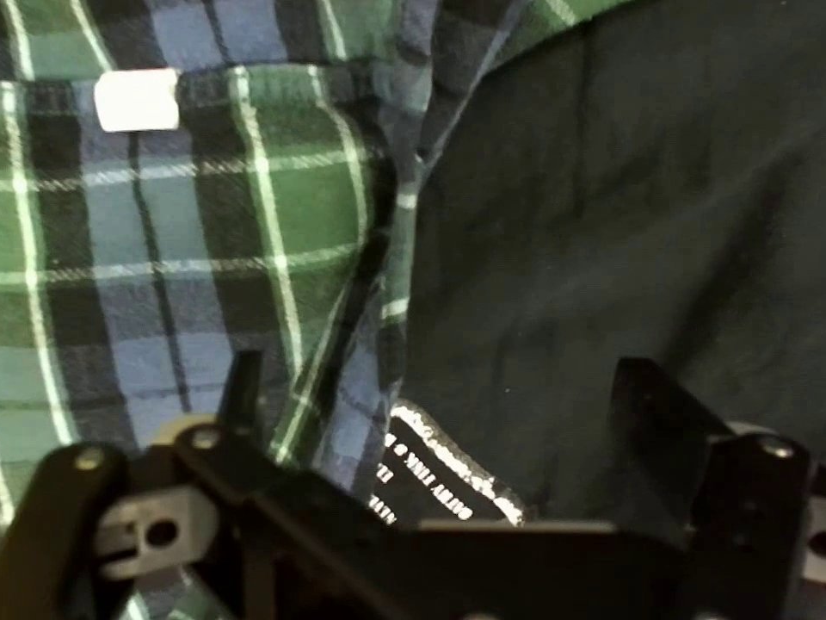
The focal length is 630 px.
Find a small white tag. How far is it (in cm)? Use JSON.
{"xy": [136, 93], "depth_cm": 18.9}
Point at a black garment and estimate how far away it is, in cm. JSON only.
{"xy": [648, 225], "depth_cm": 21.5}
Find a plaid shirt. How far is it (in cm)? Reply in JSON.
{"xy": [143, 252], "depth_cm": 19.9}
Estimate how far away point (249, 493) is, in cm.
9.3
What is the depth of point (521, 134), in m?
0.216
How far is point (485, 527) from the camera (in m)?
0.096
